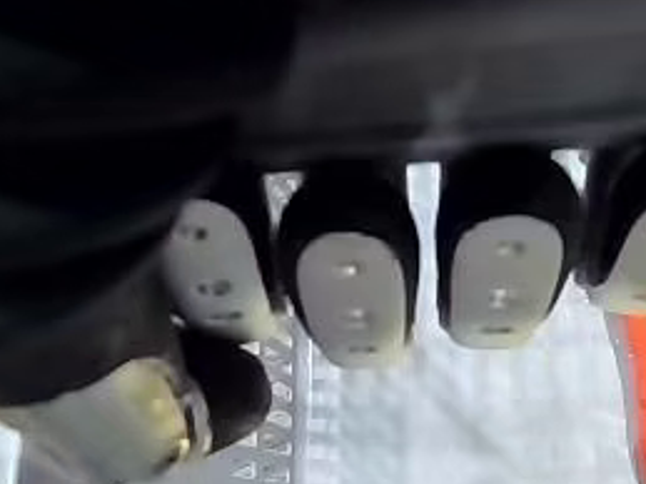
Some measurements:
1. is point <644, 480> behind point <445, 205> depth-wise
yep
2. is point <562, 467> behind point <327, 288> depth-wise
yep
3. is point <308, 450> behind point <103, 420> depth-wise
yep
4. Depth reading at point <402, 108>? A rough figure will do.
3 in
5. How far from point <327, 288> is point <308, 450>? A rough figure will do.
11 in
